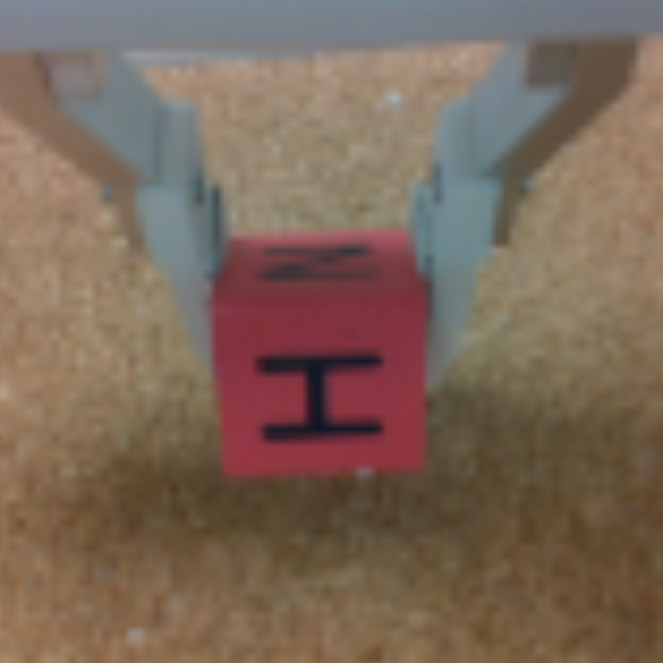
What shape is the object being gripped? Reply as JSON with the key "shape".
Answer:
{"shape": "cube"}
What's the range from the camera to the pink block located at column 318, row 361? Answer in a sentence.
Answer:
The camera is 15.4 centimeters from the pink block located at column 318, row 361.
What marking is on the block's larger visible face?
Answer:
A black letter H, turned sideways
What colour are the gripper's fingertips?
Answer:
Light grey
How far back from the lens is pixel column 131, row 276? Tell me briefly.
Answer:
The camera is 23.6 centimeters from pixel column 131, row 276.
How far is pixel column 446, row 488 to the pink block located at column 318, row 361? Tell me briefly.
Answer:
I'd say 4.3 centimeters.
Check which of pixel column 531, row 395 and pixel column 344, row 114 is farther from the camera. Tell me briefly.
Answer:
The farther one is pixel column 344, row 114.
